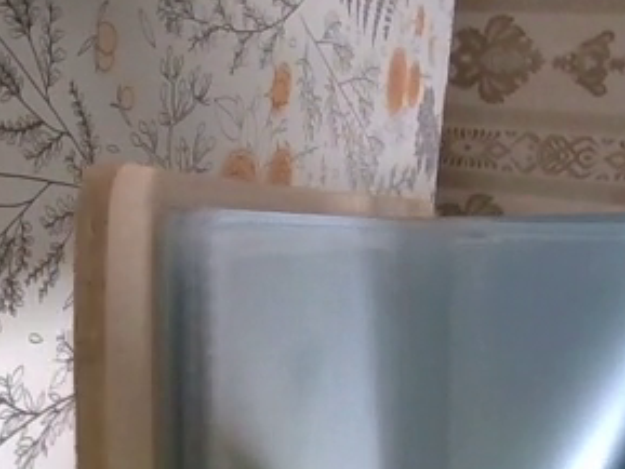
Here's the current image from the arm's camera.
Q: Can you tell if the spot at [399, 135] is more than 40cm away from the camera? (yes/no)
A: Yes.
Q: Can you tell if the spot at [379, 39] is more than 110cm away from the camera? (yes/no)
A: No.
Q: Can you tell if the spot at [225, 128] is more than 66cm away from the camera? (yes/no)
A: No.
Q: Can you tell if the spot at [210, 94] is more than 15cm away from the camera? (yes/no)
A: Yes.
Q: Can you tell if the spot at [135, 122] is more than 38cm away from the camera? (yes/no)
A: No.
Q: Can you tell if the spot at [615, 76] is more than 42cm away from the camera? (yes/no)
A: Yes.
